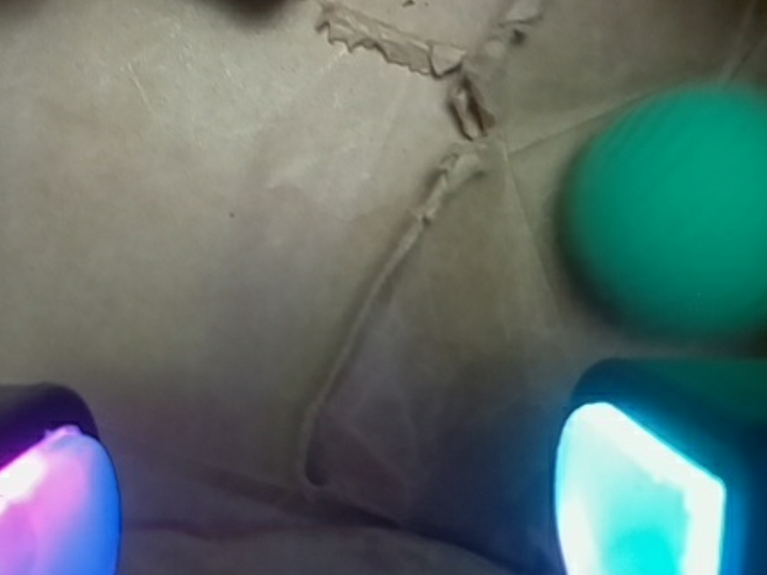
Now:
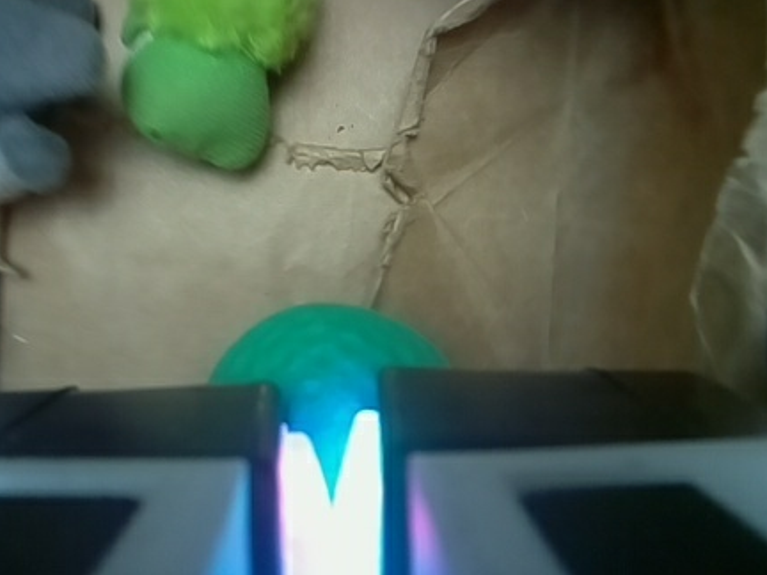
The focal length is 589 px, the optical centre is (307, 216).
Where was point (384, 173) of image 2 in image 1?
[459, 81]
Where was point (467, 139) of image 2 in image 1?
[585, 72]
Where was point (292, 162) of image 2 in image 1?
[323, 29]
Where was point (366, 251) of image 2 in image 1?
[395, 192]
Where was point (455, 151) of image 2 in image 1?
[563, 85]
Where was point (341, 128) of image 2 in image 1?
[410, 3]
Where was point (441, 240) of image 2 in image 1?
[505, 208]
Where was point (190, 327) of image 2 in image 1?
[105, 233]
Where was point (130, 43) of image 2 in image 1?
out of view
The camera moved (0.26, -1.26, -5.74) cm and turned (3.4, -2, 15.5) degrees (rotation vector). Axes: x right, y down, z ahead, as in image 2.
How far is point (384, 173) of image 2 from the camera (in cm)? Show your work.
Same point in image 1: (459, 81)
Lens distortion: small
Corrected for the turn = (459, 81) rotated by (-3.4, 2, -15.5) degrees = (442, 78)
Disparity in y = 78 - 173 = -95 px
Pixels from centre = 78 - 216 = -138 px
Depth = (focal length * move down - pixels from centre * move ahead) / disparity = (589 * (-1.26) - (-138) * (-5.74)) / (-95) = (-742.14 - 792.12) / (-95) = -1534.26 / (-95) = 16.2 cm
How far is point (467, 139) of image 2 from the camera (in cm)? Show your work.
Same point in image 1: (585, 72)
Lens distortion: small
Corrected for the turn = (585, 72) rotated by (-3.4, 2, -15.5) degrees = (561, 35)
Disparity in y = 35 - 139 = -104 px
Pixels from centre = 35 - 216 = -181 px
Depth = (focal length * move down - pixels from centre * move ahead) / disparity = (589 * (-1.26) - (-181) * (-5.74)) / (-104) = (-742.14 - 1038.94) / (-104) = -1781.08 / (-104) = 17.1 cm
